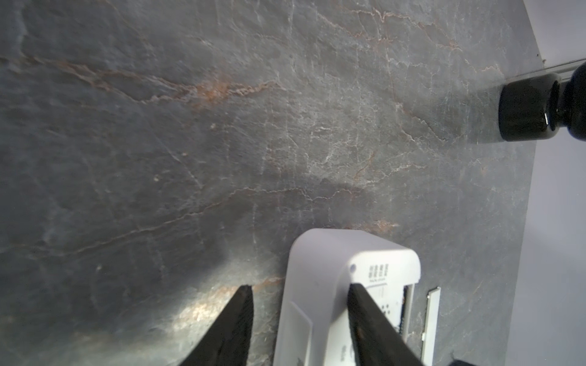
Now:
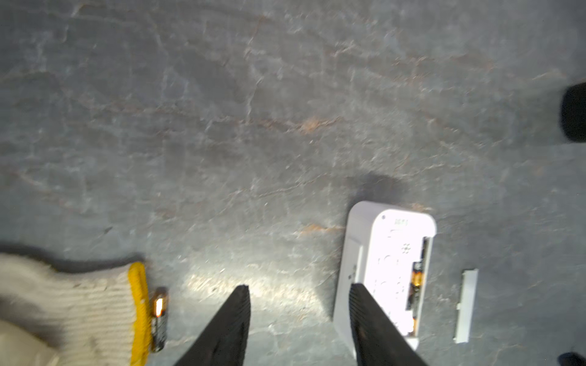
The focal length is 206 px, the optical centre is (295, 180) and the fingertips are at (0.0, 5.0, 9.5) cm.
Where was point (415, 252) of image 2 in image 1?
[395, 315]
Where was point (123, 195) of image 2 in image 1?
out of view
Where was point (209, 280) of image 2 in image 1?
out of view
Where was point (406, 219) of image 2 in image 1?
[385, 263]
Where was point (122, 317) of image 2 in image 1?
out of view
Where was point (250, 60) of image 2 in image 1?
out of view
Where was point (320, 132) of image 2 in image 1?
[233, 108]
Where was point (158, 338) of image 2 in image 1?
out of view
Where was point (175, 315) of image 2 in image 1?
out of view
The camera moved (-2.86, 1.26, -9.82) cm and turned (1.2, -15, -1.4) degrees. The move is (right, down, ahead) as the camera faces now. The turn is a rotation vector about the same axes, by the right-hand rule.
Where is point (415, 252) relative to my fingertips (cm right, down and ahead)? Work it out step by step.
In image 1: (395, 315)
Lens distortion: small
With the camera's turn undone = (395, 315) rotated by (-1.2, 15, 1.4) degrees = (471, 351)
Shift in y = 351 - 252 = 99 px
Pixels from centre = 351 - 180 = 171 px
Depth = (focal length × move down - pixels from centre × move ahead) / shift = (206 × 1.26 - 171 × (-9.82)) / 99 = (259.56 - (-1679.22)) / 99 = 1938.78 / 99 = 19.6 cm
Right of the camera ≈ 11.4 cm
Down from the camera ≈ 6.4 cm
From the fingertips = (right, down, depth) - fingertips = (11.4, 6.4, 19.6) - (0.0, 5.0, 9.5) = (11.4, 1.4, 10.1) cm
Would the fingertips close on that exact spot? no
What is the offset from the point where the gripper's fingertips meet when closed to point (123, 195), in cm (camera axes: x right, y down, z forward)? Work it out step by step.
In image 1: out of view, so can't triangulate
Depth ≈ 16.6 cm
Right of the camera = (x - centre x) × depth / focal length = (123 - 295) × 16.6 / 206 = -13.9 cm
Down from the camera = (y - centre y) × depth / focal length = (195 - 180) × 16.6 / 206 = 1.2 cm
From the fingertips = (right, down, depth) - fingertips = (-13.9, 1.2, 16.6) - (0.0, 5.0, 9.5) = (-13.9, -3.8, 7.1) cm
Would the fingertips close on that exact spot? no
